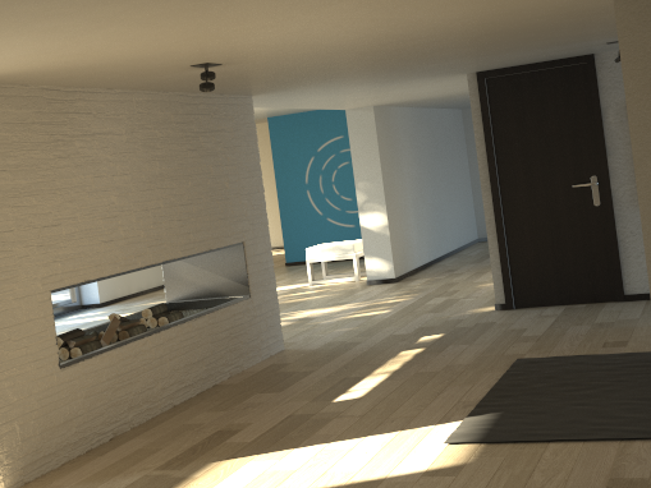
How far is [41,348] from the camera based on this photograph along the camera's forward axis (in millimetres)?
5634

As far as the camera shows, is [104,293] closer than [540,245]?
No

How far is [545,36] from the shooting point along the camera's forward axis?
698cm

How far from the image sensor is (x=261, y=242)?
8494mm

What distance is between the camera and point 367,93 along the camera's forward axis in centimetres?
1022

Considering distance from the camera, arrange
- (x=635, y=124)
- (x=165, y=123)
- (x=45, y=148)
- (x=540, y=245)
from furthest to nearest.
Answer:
(x=540, y=245), (x=165, y=123), (x=45, y=148), (x=635, y=124)

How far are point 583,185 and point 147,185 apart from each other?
382 centimetres

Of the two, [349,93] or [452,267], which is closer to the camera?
[349,93]

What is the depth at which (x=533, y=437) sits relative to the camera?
17.1ft

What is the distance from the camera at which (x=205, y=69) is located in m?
5.96

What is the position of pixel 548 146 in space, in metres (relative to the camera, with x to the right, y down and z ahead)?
(1.77, -0.78, 9.21)

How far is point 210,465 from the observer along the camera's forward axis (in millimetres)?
5384

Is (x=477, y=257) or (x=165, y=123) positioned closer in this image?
(x=165, y=123)

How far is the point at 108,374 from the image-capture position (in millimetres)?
6215

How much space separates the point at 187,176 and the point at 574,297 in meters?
3.54

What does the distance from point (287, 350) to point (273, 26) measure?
4.22 meters

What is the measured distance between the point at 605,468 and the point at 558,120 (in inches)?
194

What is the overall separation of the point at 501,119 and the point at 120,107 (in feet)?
12.3

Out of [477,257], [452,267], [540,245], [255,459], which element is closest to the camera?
[255,459]

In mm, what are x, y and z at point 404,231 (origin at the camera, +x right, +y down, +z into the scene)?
(898, -143, 13093)

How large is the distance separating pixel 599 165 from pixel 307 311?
10.6ft

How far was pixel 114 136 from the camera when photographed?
6535 mm

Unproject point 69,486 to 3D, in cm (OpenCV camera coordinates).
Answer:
(-120, 114, 528)
